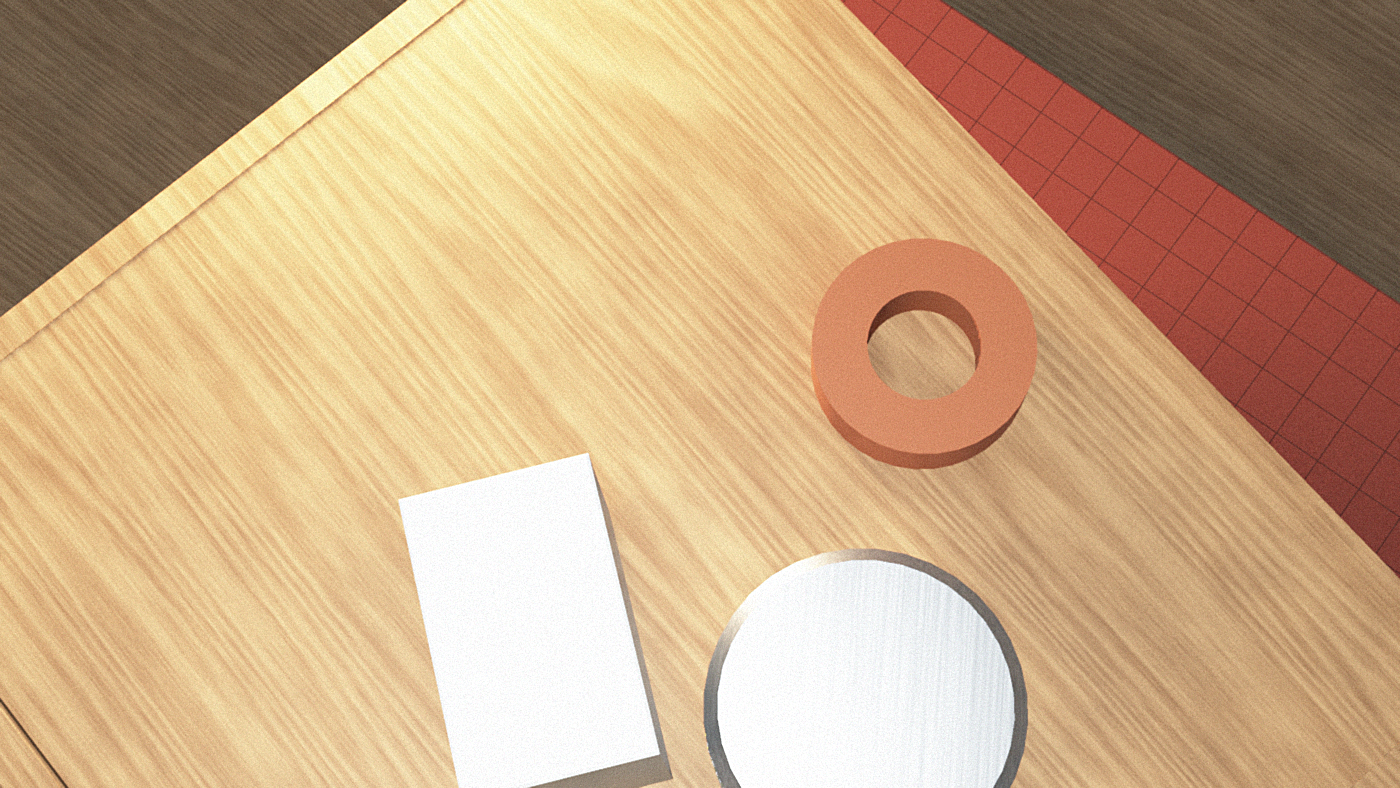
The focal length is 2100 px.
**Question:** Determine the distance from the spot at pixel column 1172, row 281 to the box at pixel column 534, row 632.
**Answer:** Approx. 27 in.

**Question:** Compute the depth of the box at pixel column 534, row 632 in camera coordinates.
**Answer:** Approx. 20 in.

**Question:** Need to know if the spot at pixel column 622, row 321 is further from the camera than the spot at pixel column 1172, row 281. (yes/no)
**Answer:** No.

